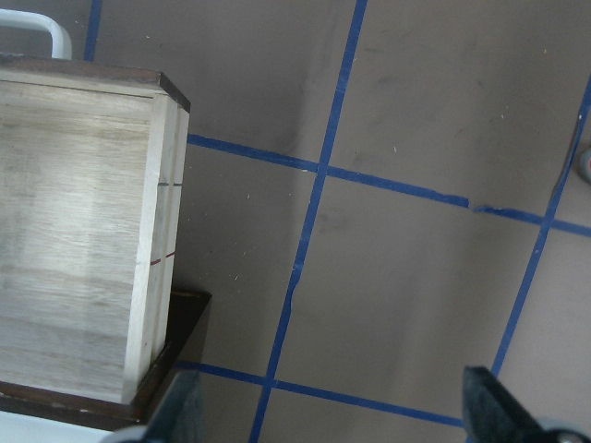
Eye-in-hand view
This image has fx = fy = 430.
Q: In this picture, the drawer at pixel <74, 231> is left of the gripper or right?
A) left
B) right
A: A
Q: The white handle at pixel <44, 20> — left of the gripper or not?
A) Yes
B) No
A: A
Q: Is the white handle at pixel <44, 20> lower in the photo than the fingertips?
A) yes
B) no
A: B
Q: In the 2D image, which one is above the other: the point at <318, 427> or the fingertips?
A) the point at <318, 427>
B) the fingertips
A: B
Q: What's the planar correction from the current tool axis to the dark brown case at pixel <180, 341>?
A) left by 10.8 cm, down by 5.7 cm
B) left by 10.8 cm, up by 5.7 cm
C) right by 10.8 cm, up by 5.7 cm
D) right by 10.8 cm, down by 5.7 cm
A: A
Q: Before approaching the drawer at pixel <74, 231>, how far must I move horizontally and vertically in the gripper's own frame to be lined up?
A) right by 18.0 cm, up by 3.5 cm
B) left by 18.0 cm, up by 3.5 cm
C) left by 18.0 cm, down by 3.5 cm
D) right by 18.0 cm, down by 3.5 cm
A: B
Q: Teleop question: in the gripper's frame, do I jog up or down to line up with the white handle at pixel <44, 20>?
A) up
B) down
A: A
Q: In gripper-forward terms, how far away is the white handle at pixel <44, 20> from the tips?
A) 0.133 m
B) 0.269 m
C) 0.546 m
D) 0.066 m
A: A
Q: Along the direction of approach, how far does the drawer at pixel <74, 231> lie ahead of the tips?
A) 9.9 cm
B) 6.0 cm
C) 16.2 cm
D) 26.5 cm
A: C
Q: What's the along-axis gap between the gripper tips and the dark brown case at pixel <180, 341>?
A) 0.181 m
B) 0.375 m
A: A
